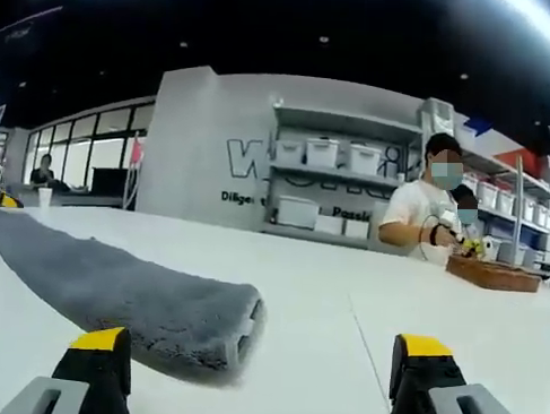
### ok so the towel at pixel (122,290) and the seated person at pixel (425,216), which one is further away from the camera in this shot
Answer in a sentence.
Of the towel at pixel (122,290) and the seated person at pixel (425,216), the one sitting further away is the seated person.

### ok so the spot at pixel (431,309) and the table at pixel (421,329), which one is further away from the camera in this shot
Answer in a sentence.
Of the spot at pixel (431,309) and the table at pixel (421,329), the one sitting further away is the spot at pixel (431,309).

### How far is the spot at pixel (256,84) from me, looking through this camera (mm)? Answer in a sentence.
In camera coordinates, the spot at pixel (256,84) has a depth of 2792 millimetres.

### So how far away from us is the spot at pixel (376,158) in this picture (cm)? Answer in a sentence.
The camera is separated from the spot at pixel (376,158) by 197 centimetres.

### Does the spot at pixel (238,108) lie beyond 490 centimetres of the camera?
No

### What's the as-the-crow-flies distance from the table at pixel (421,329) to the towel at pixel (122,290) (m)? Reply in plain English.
Straight-line distance, the table at pixel (421,329) to the towel at pixel (122,290): 0.35 metres.

